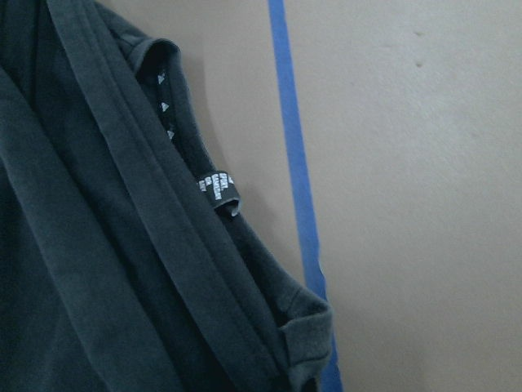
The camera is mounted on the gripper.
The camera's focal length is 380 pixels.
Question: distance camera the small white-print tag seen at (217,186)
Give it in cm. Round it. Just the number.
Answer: 19

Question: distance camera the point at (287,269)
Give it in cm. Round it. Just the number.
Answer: 19

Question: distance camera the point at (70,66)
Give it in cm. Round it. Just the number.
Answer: 22

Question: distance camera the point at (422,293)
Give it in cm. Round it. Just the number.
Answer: 17

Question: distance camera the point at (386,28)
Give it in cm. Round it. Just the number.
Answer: 22

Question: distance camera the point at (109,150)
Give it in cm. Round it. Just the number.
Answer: 19

